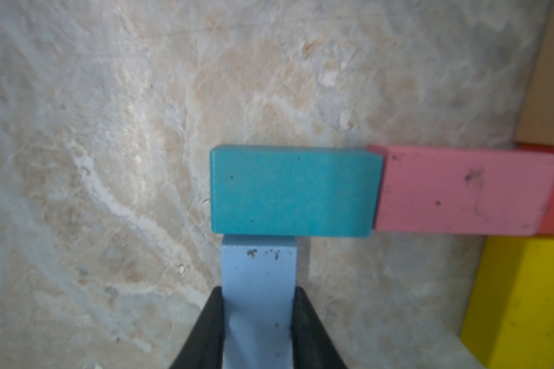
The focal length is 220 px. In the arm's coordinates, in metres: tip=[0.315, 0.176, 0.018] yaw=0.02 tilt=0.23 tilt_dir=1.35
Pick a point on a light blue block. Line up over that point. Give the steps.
Light blue block: at (259, 273)
Going straight down, the gripper lands at: (262, 299)
Gap right in the image ~ -0.002 m
Gap up in the image ~ 0.019 m
Image right, in the arm's axes = (cos(yaw), sin(yaw)) = (cos(0.02), sin(0.02)) = (1.000, 0.020)
Image up, in the arm's axes = (-sin(yaw), cos(yaw)) = (-0.020, 1.000)
Move = gap right * image right + gap up * image up = -0.002 * (1.000, 0.020) + 0.019 * (-0.020, 1.000) = (-0.002, 0.019) m
New position = tip + move = (0.315, 0.176) + (-0.002, 0.019) = (0.313, 0.195) m
Distance to move = sqrt((-0.002)**2 + 0.019**2) = 0.019 m
Already lined up (within 0.02 m)? 0.019 < 0.02, so yes
